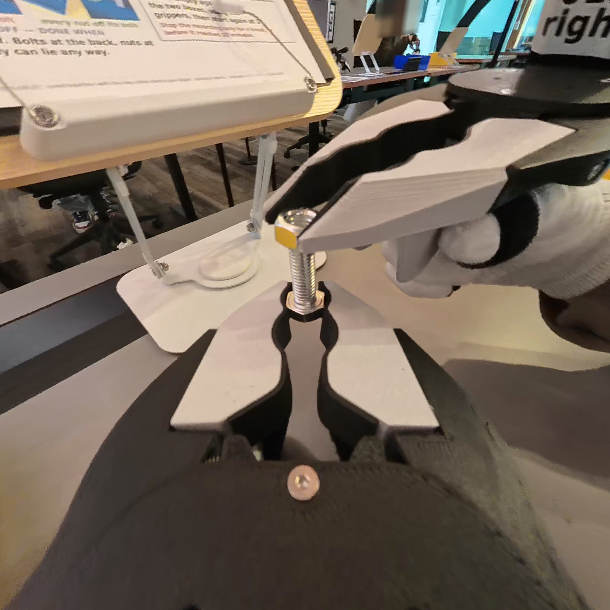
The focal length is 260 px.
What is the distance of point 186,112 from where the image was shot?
169mm

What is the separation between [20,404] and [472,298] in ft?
1.44

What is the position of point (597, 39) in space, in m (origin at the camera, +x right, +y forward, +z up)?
(0.125, 0.109, 0.113)

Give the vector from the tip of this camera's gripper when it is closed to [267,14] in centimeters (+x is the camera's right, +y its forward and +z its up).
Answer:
(-3.4, 8.8, 25.1)

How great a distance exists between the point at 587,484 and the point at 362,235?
0.765ft

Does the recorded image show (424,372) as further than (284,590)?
Yes

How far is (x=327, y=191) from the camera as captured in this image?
98 mm

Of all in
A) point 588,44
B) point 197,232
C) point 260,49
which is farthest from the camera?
point 197,232

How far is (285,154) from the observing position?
2884mm

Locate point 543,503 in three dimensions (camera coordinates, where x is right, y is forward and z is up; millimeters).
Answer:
(149, 160, -124)

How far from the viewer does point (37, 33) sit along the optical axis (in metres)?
0.15

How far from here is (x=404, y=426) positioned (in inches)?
2.46

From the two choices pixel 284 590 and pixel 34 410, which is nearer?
pixel 284 590

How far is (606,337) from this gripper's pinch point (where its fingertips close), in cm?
20.4

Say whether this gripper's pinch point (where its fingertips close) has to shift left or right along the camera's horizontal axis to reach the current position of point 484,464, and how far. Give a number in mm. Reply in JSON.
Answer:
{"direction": "right", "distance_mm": 39}

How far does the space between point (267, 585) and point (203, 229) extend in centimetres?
42.5

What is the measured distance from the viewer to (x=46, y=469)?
0.18 m

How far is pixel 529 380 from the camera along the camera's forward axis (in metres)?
0.22

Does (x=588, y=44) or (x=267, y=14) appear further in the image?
(x=267, y=14)

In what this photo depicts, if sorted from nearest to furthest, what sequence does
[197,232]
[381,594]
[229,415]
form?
[381,594], [229,415], [197,232]

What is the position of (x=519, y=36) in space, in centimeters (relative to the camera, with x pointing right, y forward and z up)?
(412.8, 493.0, 516.9)

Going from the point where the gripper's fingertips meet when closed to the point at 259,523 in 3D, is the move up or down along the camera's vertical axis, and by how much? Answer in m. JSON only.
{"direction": "down", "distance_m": 0.048}

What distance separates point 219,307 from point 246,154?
11.028 feet

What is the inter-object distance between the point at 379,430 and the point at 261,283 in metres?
0.26

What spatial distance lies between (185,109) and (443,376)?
0.21 metres

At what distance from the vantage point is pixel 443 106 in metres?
0.11

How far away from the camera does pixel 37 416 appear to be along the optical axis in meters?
0.20
